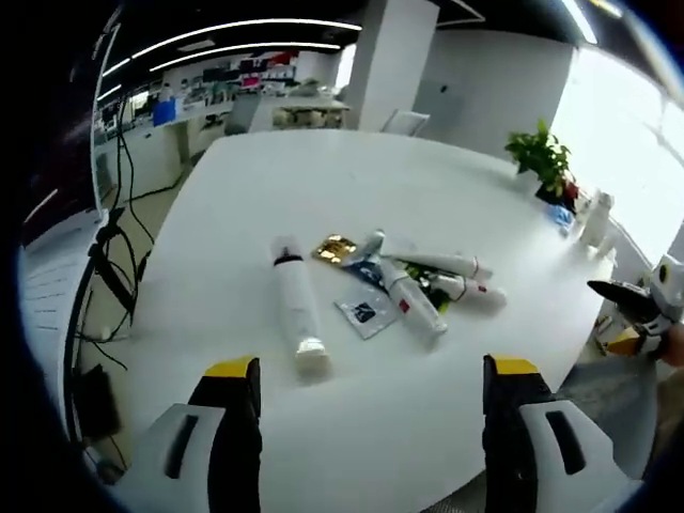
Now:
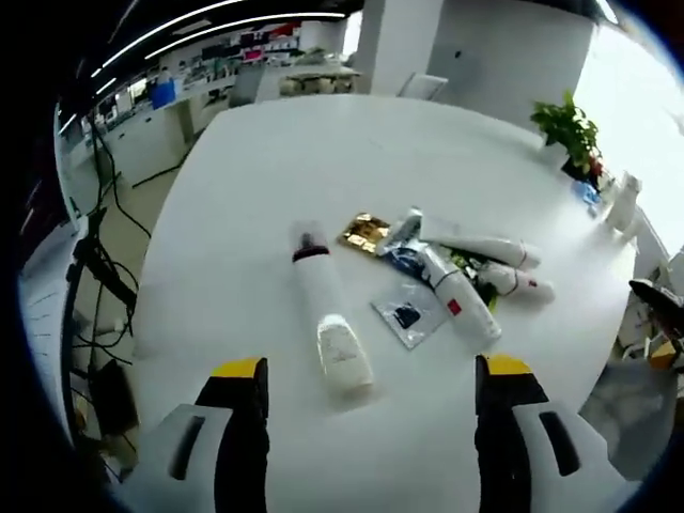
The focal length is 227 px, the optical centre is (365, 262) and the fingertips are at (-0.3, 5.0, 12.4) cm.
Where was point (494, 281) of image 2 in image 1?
[445, 288]
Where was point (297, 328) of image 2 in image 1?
[273, 321]
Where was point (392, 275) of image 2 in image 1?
[354, 281]
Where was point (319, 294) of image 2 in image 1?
[292, 293]
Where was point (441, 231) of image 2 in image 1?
[399, 248]
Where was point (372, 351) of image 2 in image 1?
[333, 339]
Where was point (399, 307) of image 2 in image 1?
[357, 306]
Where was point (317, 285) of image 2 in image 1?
[291, 286]
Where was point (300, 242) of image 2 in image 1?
[281, 253]
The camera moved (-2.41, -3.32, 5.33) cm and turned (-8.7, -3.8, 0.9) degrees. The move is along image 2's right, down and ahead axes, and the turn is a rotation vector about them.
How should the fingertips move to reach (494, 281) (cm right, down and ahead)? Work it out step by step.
Same point in image 1: (445, 288)
Lens distortion: too large to triangulate
Depth by eye ~ 23.2 cm
Right of the camera ~ 15.0 cm
Down from the camera ~ 2.2 cm
Offset = (right, down, depth) - fingertips = (15.0, 2.2, 23.2) - (-0.3, 5.0, 12.4) = (15.3, -2.8, 10.8) cm
Between the fingers? no
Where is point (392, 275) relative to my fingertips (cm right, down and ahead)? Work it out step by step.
Same point in image 1: (354, 281)
Lens distortion: small
Without the rotation = (354, 281) rotated by (8.7, 3.8, -0.9) degrees = (369, 247)
Shift in y = 247 - 275 = -28 px
Pixels from centre = 247 - 262 = -15 px
Depth = (focal length * move down - pixels from centre * move ahead) / shift = (227 * (-3.32) - (-15) * 5.33) / (-28) = (-753.64 - (-79.95)) / (-28) = -673.69 / (-28) = 24.1 cm
Right of the camera = (x - centre x) * depth / focal length = (392 - 365) * 24.1 / 227 = 2.9 cm
Down from the camera = (y - centre y) * depth / focal length = (275 - 262) * 24.1 / 227 = 1.4 cm
Offset = (right, down, depth) - fingertips = (2.9, 1.4, 24.1) - (-0.3, 5.0, 12.4) = (3.2, -3.6, 11.7) cm
Between the fingers? no
